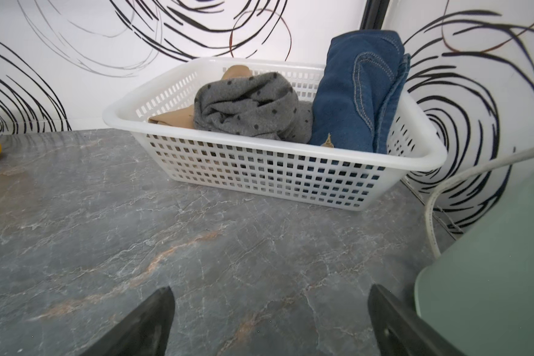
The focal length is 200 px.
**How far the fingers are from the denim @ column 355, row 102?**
211mm

